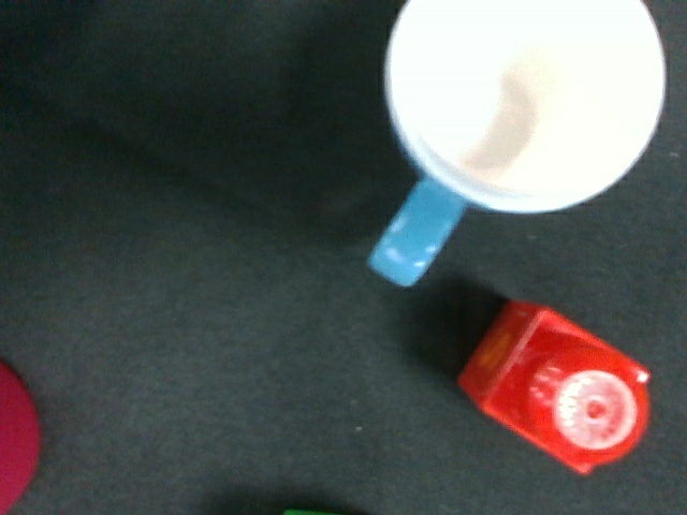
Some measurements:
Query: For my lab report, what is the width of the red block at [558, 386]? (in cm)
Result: 3.1cm
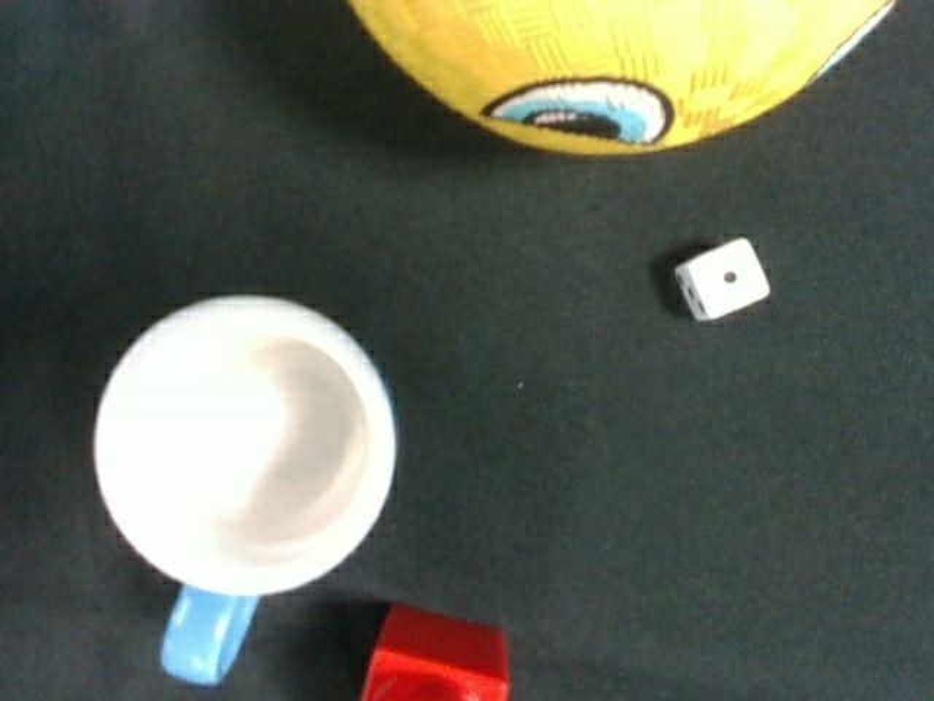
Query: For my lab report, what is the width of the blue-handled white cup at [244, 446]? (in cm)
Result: 6.1cm
